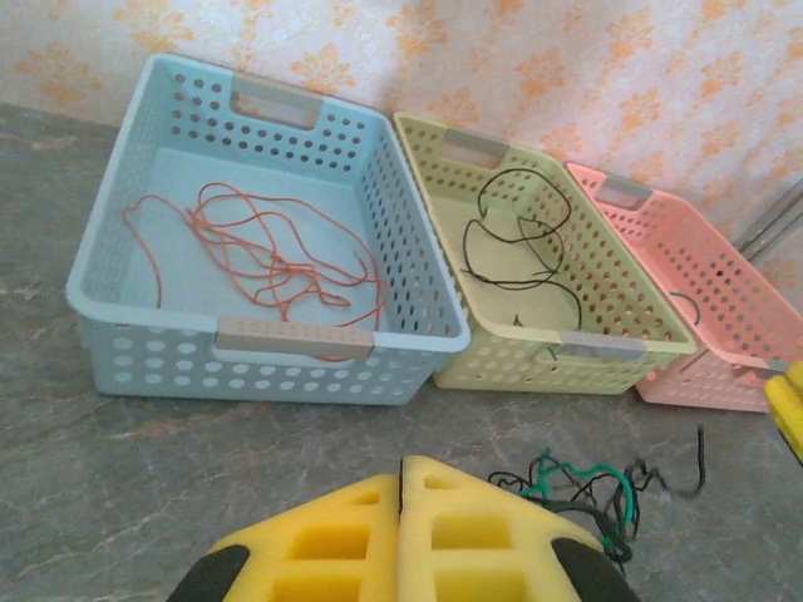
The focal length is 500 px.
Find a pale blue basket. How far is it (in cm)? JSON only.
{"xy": [188, 132], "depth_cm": 44.2}
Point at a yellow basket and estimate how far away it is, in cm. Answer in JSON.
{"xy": [528, 345], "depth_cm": 33.3}
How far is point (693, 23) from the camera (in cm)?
50.0
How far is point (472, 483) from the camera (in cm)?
7.7
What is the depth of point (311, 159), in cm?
48.7
